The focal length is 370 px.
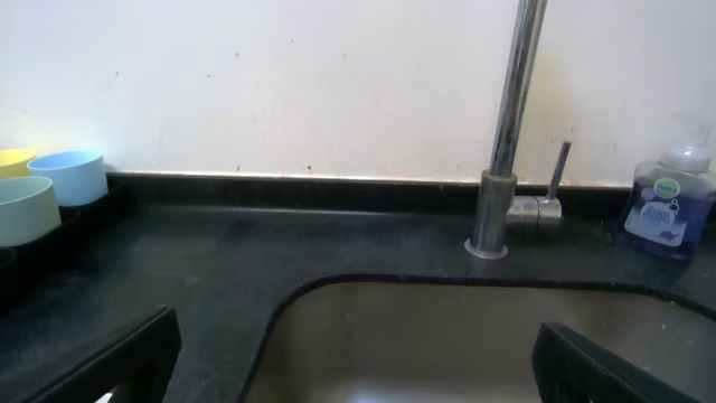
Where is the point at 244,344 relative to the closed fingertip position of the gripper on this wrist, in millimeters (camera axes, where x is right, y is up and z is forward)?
(-92, -80, 203)

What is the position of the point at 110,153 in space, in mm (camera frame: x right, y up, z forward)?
(-339, 71, 502)

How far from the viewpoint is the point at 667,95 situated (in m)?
0.44

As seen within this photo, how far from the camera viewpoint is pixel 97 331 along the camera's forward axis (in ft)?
1.04

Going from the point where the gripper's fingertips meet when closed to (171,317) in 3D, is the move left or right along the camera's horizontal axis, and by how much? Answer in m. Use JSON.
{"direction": "left", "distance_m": 0.050}

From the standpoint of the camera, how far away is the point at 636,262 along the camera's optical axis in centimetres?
40.5

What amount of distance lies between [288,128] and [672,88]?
0.47m

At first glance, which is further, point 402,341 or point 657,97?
point 657,97

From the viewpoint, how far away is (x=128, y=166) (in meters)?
0.51

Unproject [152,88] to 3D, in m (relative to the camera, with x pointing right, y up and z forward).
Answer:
(-0.258, 0.147, 0.461)

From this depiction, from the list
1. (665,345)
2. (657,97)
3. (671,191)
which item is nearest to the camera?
(665,345)

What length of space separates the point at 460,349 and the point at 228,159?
0.37 meters

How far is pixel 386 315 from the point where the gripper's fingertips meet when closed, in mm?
292

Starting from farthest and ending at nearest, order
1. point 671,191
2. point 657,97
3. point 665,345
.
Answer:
point 657,97
point 671,191
point 665,345

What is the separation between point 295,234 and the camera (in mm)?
455

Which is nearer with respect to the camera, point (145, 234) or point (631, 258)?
point (631, 258)

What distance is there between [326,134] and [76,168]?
0.30 m

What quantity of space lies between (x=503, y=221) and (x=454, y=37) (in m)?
0.22

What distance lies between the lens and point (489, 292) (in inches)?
14.92

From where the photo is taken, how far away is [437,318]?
0.38 meters

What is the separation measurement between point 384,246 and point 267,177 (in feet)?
0.61

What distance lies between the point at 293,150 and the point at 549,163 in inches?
13.32

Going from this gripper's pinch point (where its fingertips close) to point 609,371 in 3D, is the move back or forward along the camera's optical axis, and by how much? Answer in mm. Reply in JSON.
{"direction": "back", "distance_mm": 26}

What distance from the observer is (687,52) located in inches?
16.46

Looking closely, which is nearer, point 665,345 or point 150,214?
point 665,345

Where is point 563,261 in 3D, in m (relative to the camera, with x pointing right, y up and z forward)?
(0.231, -0.063, 0.406)

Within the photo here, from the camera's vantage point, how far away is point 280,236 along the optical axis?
45.0 cm
